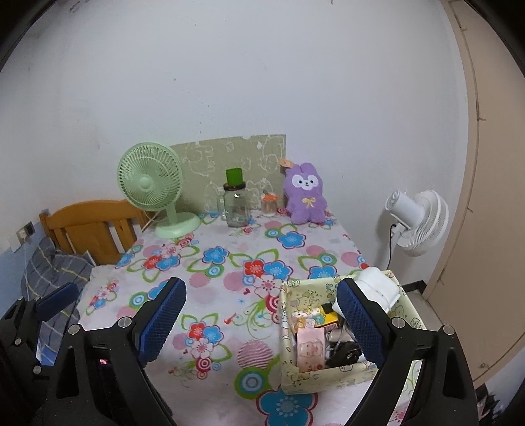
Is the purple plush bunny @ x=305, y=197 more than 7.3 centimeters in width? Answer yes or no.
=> Yes.
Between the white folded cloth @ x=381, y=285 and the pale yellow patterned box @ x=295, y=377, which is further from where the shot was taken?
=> The white folded cloth lies farther out.
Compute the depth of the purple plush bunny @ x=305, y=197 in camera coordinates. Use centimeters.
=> 63.7 centimeters from the camera.
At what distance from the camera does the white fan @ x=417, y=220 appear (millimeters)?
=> Around 608 millimeters.
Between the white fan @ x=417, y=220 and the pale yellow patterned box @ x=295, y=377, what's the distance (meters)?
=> Somewhere around 0.741 meters.
